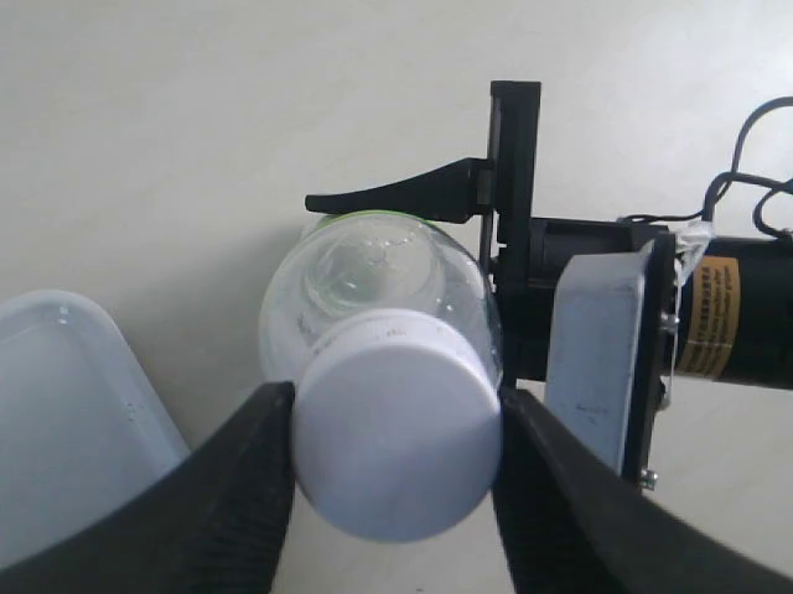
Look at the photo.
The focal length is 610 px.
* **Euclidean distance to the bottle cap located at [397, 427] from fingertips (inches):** 0.8
